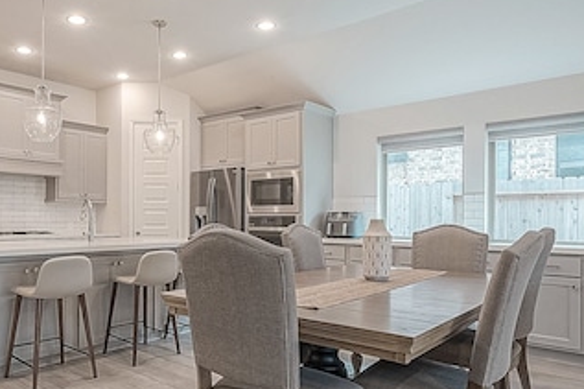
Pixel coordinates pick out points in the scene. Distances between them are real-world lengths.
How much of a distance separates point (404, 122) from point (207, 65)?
2.20 m

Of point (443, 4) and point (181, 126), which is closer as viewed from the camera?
point (443, 4)

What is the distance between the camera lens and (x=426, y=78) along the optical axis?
495 cm

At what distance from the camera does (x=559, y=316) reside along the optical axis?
161 inches

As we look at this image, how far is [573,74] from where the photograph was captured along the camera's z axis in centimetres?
456

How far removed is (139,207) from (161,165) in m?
0.62

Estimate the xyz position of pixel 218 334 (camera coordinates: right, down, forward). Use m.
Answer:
(-0.27, 0.50, 1.64)

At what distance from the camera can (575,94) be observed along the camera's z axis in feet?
15.0

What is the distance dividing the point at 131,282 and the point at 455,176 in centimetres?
342

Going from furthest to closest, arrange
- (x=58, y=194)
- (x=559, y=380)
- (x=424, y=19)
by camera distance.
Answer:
1. (x=58, y=194)
2. (x=424, y=19)
3. (x=559, y=380)

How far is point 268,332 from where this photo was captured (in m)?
1.53

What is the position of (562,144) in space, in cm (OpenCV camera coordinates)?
(223, -41, 475)

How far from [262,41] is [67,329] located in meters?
3.19

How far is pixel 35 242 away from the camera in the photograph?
3570 millimetres

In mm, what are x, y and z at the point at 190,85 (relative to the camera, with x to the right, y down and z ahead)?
(-1321, -1361, 5870)

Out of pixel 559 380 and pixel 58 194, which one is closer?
pixel 559 380

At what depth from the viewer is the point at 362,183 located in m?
5.54

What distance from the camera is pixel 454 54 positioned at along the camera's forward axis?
4588 millimetres

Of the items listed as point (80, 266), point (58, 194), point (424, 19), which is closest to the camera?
point (80, 266)

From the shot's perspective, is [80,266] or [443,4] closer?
[80,266]

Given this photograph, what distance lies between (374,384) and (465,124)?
3.63 metres

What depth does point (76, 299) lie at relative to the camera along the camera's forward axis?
3.23 metres

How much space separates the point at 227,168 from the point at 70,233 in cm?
218
